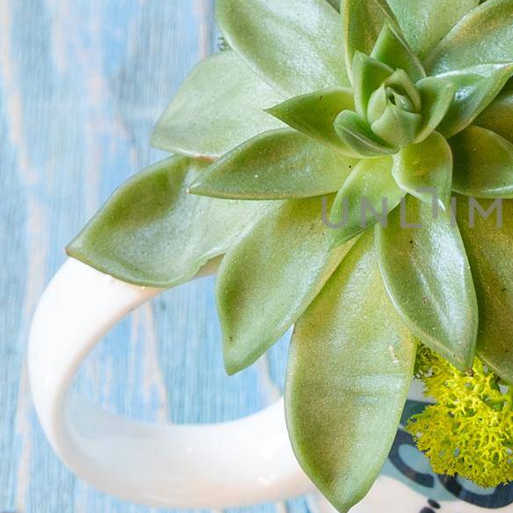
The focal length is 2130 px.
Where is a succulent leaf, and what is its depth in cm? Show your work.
Pixel: (356, 391)
Opposite edges: (337, 508), (365, 236)
Span in the image = √((365 - 337)² + (508 - 236)²) = 273 px
Physical span ≈ 3.9 cm
Distance from the camera = focal length · physical span / span in the image = 2130 · 3.9 / 273 = 30.4 cm
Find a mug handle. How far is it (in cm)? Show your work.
Pixel: (133, 441)
Opposite edges: (32, 323), (278, 501)
Span in the image = √((278 - 32)² + (501 - 323)²) = 304 px
Physical span ≈ 4.8 cm
Distance from the camera = focal length · physical span / span in the image = 2130 · 4.8 / 304 = 33.6 cm
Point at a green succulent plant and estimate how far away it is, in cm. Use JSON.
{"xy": [422, 156], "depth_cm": 30.2}
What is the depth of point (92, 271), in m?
0.315
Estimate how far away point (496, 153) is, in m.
0.302
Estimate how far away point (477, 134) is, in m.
0.305
